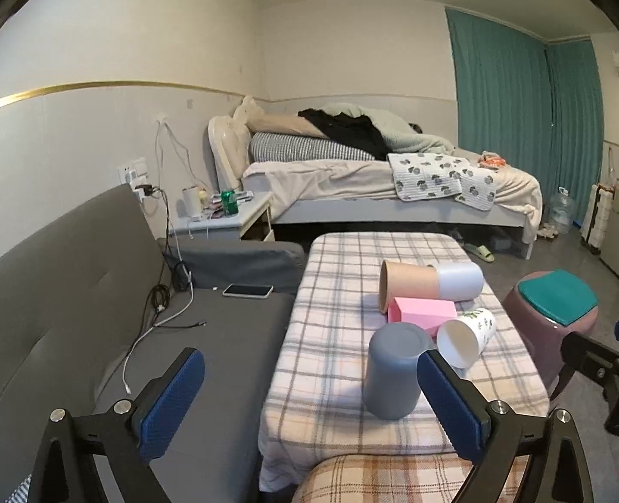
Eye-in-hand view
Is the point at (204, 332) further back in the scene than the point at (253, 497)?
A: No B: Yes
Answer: B
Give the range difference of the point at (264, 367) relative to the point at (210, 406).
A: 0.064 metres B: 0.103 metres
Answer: B
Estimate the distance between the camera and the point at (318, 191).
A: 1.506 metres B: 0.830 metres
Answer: A
